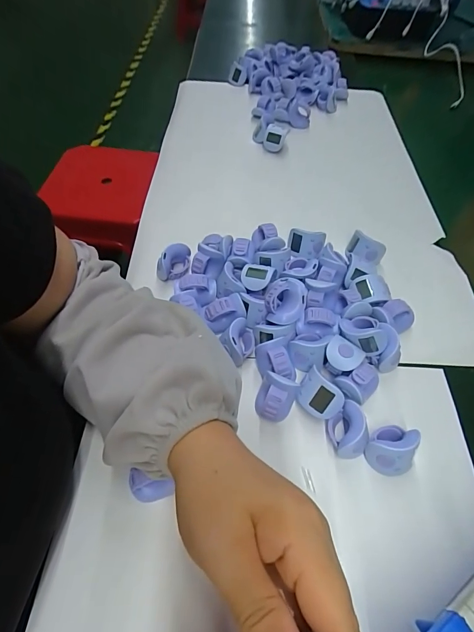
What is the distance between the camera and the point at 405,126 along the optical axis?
0.965 m

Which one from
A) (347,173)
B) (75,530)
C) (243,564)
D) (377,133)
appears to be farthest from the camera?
(347,173)

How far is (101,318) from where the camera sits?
0.257 m

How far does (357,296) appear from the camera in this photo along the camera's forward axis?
0.332m

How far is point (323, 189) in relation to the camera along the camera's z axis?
2.308 ft

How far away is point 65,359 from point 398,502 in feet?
0.875

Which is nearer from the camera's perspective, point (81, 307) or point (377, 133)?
point (81, 307)

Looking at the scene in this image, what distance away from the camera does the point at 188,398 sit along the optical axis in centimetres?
21.0

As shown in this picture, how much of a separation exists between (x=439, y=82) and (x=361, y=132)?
404 mm

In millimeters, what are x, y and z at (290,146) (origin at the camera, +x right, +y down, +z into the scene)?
(91, -289, 600)

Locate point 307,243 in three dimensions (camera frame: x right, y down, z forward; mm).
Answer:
(77, -79, 385)

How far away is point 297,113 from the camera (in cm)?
53.7

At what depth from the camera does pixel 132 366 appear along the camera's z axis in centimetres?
23.6

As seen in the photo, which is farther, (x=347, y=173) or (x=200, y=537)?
(x=347, y=173)

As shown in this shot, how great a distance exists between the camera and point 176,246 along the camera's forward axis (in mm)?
366

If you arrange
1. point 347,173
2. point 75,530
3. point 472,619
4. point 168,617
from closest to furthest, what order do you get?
point 472,619 < point 168,617 < point 75,530 < point 347,173

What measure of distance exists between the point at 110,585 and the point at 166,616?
4.2cm

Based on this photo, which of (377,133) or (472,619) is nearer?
(472,619)

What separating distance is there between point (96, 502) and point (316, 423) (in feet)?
0.585

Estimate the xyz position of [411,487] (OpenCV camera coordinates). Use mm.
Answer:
(134, 131, 270)

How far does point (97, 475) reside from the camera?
26.5 centimetres

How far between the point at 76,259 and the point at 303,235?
22.5cm

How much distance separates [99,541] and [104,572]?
1.9cm
